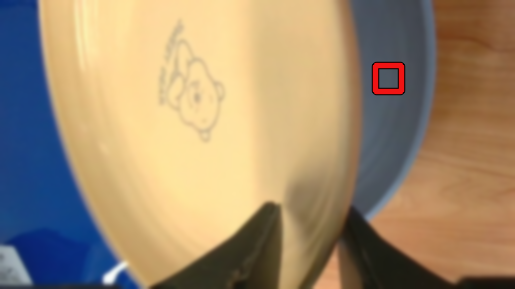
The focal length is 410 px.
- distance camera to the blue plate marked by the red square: 18 centimeters
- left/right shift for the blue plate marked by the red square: 4 centimeters to the right
